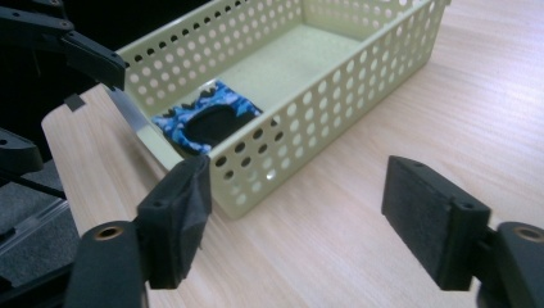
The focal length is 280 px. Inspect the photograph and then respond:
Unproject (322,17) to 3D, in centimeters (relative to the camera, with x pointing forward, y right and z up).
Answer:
(37.8, 7.1, 18.7)

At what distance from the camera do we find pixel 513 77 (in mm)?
256

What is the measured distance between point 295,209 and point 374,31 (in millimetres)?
243

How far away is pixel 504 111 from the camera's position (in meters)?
0.23

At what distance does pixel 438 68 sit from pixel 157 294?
13.00 inches

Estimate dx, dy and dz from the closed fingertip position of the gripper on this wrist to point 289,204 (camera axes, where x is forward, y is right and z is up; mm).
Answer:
(112, 6, -32)

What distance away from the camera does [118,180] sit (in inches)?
11.21

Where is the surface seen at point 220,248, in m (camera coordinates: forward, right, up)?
(0.214, -0.039, -0.072)

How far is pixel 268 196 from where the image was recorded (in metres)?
0.23

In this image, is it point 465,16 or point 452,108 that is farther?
point 465,16

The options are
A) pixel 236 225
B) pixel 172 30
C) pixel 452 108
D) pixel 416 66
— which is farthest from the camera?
pixel 172 30

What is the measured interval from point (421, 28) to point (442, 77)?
6.0 cm

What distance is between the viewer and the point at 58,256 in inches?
40.53

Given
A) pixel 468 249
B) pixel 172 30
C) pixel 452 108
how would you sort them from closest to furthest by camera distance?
pixel 468 249
pixel 452 108
pixel 172 30

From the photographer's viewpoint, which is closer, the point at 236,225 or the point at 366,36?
the point at 236,225

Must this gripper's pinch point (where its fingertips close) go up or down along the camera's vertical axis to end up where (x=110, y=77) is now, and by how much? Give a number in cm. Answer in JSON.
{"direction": "up", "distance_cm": 6.0}

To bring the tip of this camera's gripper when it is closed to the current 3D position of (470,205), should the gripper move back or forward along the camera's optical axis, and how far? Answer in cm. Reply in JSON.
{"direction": "back", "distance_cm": 4.6}

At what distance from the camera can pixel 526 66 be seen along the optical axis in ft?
0.86

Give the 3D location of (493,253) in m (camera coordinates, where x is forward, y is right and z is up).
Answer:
(0.062, 0.050, -0.022)

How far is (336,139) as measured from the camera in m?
0.26

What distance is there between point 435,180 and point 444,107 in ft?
0.70

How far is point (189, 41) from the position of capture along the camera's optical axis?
32.0 centimetres

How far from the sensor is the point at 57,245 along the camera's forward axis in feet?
3.49

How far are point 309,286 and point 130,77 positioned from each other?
274 millimetres

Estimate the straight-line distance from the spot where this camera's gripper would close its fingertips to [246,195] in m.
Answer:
0.10

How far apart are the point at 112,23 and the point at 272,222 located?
85.6 cm

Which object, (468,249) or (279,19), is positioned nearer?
(468,249)
